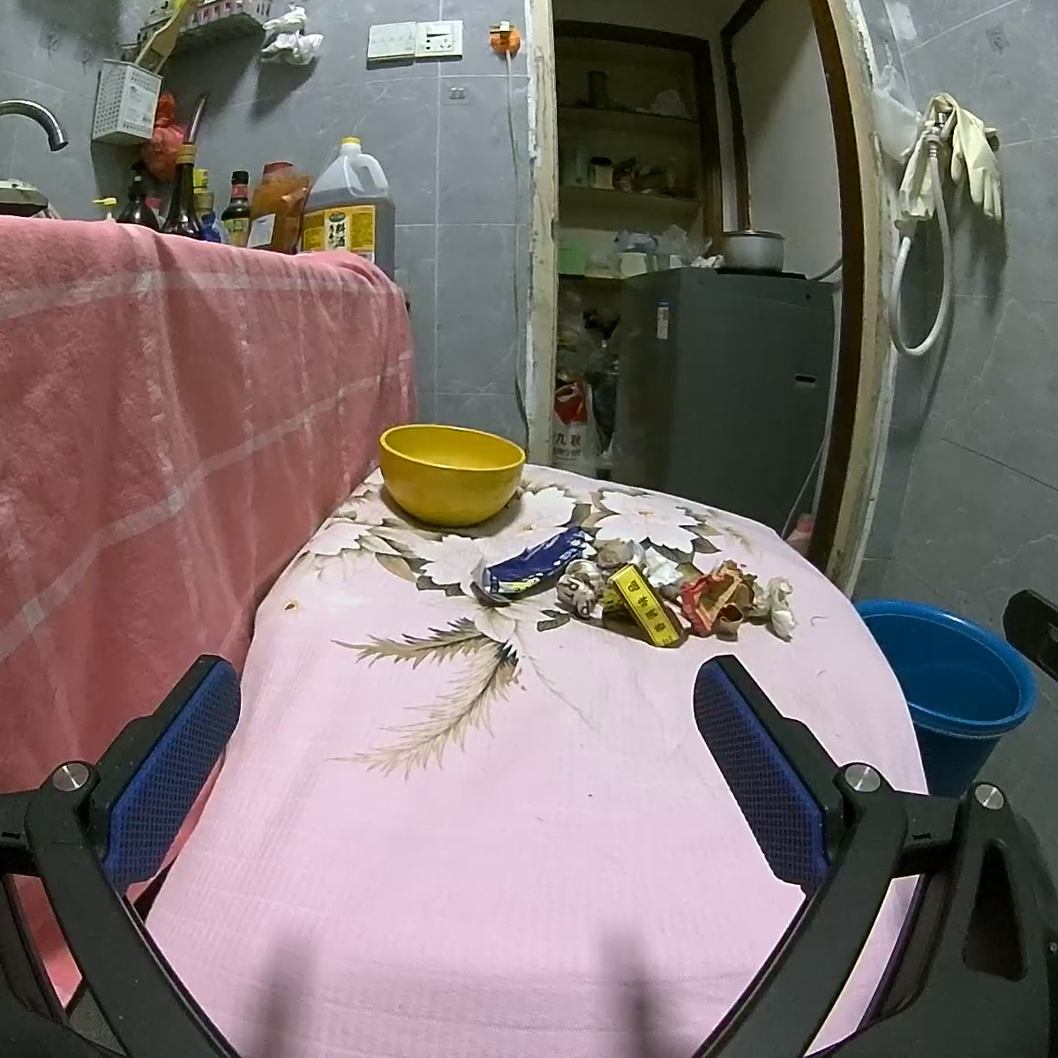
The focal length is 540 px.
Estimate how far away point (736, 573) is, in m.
0.34
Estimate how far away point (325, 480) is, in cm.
46.8
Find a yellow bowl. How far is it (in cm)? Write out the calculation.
Location: (450, 478)
Edge pixels: (381, 467), (516, 485)
Size in the image = sqrt((516 - 381)^2 + (485 - 467)^2) = 136 px
Real size: about 12.0 cm
Depth = focal length * real size / size in the image = 540 * 12.0 / 136 = 47.6 cm
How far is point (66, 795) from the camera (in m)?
0.06
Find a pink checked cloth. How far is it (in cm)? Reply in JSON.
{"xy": [43, 458], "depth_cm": 15.0}
